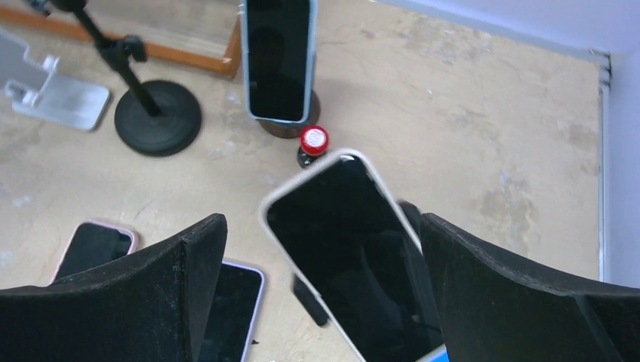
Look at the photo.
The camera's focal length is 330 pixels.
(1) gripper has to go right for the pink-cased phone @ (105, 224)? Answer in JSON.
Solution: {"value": false}
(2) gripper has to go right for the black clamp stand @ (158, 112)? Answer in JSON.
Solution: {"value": false}
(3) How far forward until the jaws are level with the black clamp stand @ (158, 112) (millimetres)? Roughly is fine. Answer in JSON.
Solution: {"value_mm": 263}
